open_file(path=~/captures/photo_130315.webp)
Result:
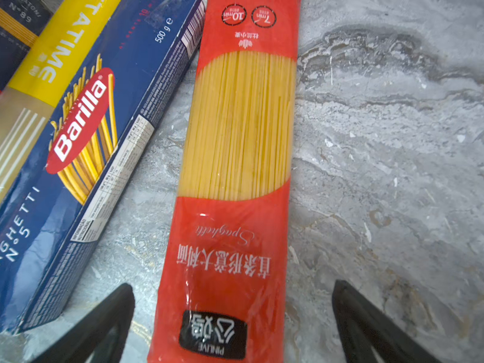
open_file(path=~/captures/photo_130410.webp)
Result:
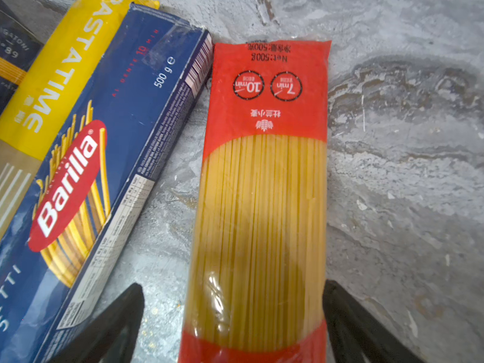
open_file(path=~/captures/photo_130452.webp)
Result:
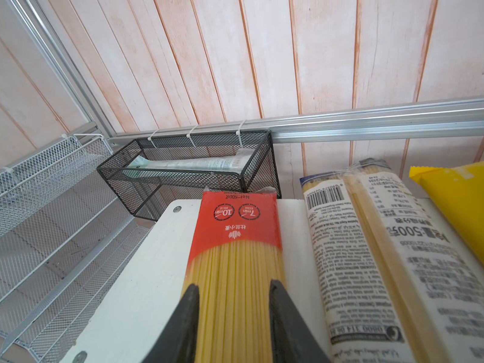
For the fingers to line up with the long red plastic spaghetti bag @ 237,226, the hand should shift 0.8 centimetres to the right.
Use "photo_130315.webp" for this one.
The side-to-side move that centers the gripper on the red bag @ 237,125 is 0.7 centimetres to the right.
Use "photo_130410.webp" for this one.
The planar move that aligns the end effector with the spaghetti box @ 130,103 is 6.4 centimetres to the left and 6.8 centimetres up.
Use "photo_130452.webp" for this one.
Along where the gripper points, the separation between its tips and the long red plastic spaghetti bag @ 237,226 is 8.1 centimetres.
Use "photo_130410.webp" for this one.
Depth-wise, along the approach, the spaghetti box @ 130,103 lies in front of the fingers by 7.8 centimetres.
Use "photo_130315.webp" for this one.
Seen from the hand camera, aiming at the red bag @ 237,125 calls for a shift up.
